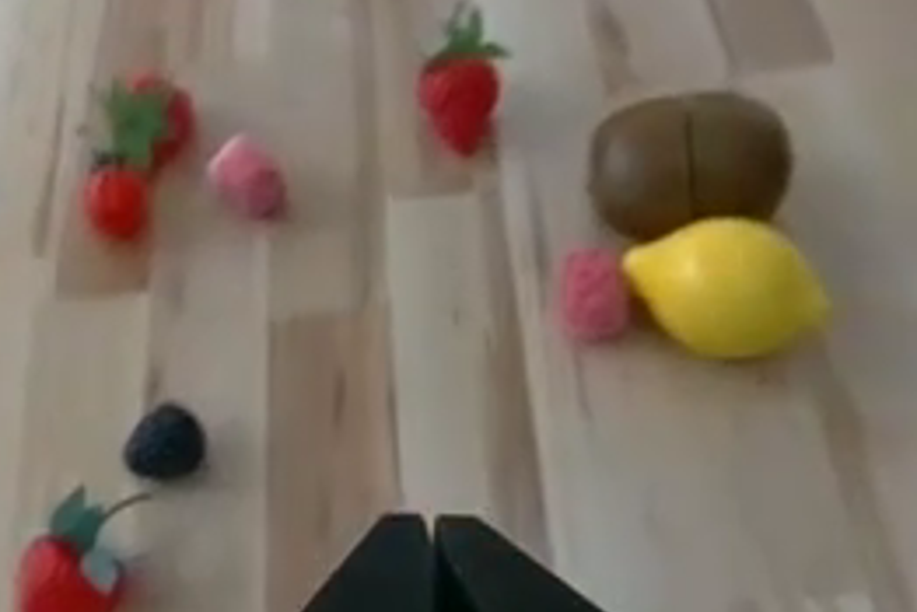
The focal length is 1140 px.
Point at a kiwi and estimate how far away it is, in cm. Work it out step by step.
Location: (691, 152)
Opposite edges: (590, 179), (790, 144)
Span in the image = √((790 - 590)² + (179 - 144)²) = 203 px
Real span ≈ 6.2 cm
Distance = focal length × real span / span in the image = 1140 × 6.2 / 203 = 34.8 cm
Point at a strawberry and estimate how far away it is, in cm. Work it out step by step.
Location: (456, 89)
Opposite edges: (444, 137), (480, 16)
Span in the image = √((480 - 444)² + (137 - 16)²) = 126 px
Real span ≈ 4.7 cm
Distance = focal length × real span / span in the image = 1140 × 4.7 / 126 = 42.5 cm
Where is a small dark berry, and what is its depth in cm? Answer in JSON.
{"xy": [169, 435], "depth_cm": 35.4}
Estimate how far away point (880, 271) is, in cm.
36.8
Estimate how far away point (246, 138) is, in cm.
41.2
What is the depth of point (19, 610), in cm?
34.5
